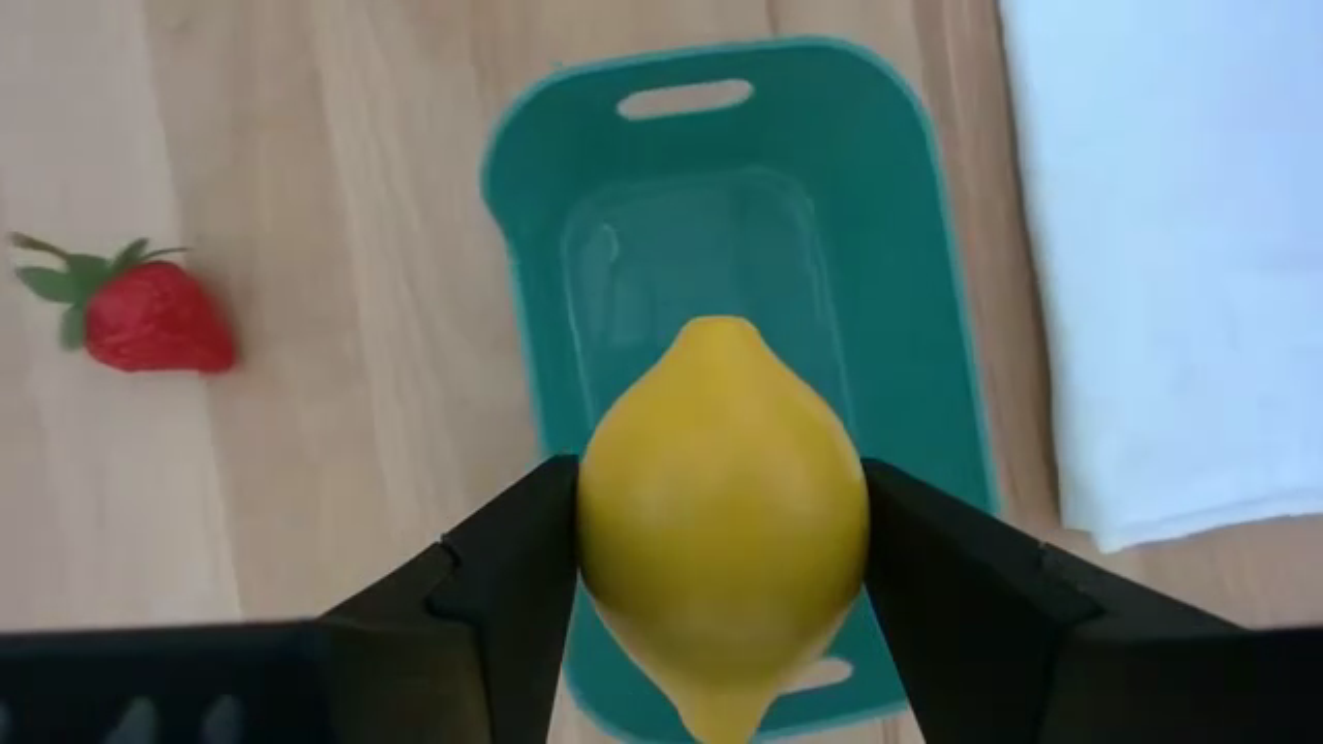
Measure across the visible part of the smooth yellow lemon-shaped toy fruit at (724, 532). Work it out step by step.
True size ≈ 4.2 cm
Opposite edges: (606, 414), (830, 638)
Size in pixels = √((830 - 606)² + (638 - 414)²) = 317 px
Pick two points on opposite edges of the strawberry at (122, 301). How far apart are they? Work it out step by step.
True size ≈ 3.2 cm
Opposite edges: (119, 368), (125, 246)
Size in pixels = √((125 - 119)² + (368 - 246)²) = 122 px
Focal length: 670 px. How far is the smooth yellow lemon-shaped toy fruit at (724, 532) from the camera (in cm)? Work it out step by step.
Distance from the camera = focal length × true size / size in pixels = 670 × 4.2 / 317 = 8.9 cm
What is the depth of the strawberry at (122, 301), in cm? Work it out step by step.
Distance from the camera = focal length × true size / size in pixels = 670 × 3.2 / 122 = 17.6 cm
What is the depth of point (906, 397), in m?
0.181
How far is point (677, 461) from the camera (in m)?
0.085
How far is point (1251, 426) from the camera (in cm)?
20.9
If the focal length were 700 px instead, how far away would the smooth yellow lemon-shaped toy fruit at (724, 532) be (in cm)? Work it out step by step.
Distance from the camera = focal length × true size / size in pixels = 700 × 4.2 / 317 = 9.3 cm
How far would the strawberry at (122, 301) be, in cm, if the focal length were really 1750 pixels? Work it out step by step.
Distance from the camera = focal length × true size / size in pixels = 1750 × 3.2 / 122 = 45.9 cm
